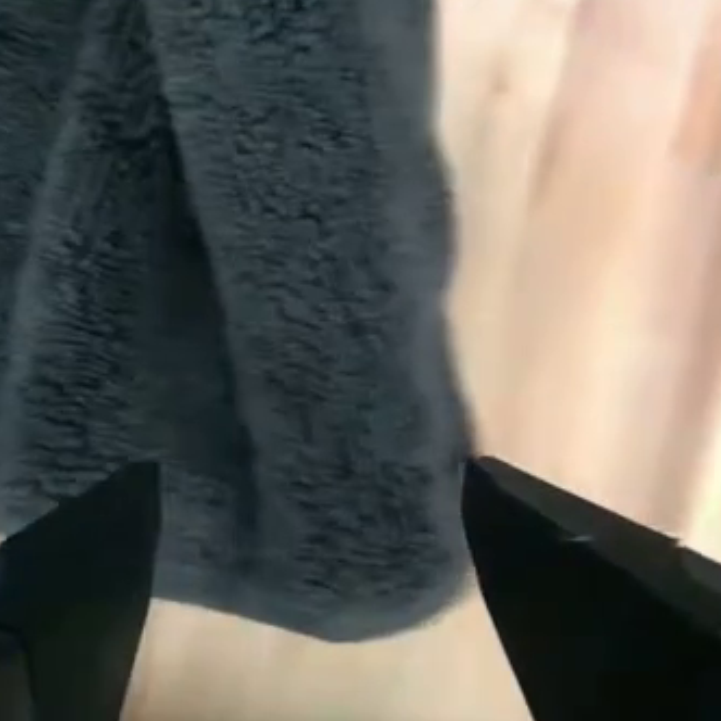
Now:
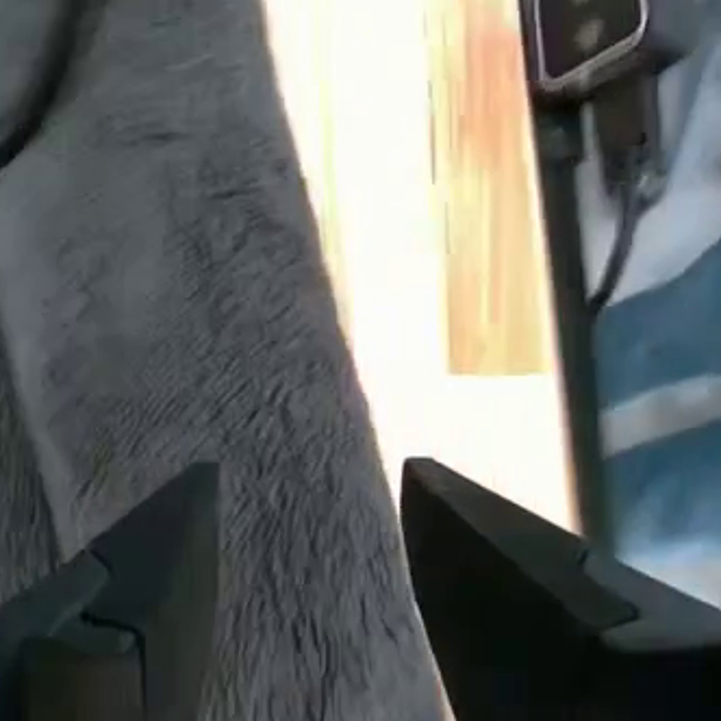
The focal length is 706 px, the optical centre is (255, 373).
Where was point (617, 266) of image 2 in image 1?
out of view
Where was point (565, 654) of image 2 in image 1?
on the gripper
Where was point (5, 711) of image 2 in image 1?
on the gripper
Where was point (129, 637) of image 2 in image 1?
on the gripper
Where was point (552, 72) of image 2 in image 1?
out of view
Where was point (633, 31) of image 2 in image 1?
out of view
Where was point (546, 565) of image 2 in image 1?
on the gripper
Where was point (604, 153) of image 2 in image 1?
out of view
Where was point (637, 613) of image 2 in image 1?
on the gripper
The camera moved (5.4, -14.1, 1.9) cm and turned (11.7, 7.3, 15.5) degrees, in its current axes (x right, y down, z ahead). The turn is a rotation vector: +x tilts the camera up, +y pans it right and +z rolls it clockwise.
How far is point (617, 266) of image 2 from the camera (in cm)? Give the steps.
In image 1: out of view, so can't triangulate
Depth ≈ 27.1 cm
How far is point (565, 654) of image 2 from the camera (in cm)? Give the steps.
In image 1: it moves with the camera, so can't triangulate
Depth ≈ 6.2 cm
